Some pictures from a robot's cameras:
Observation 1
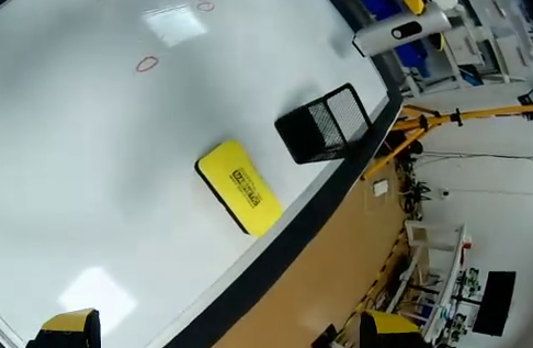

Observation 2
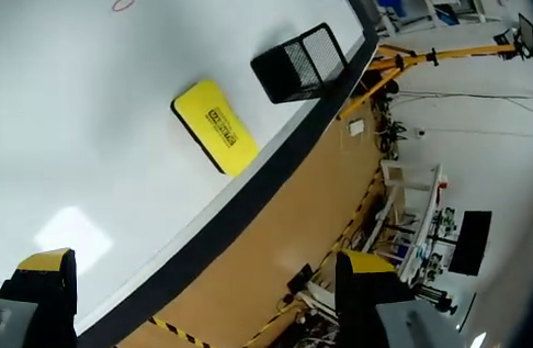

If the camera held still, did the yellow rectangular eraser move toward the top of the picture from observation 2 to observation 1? no
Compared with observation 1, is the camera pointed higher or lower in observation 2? lower
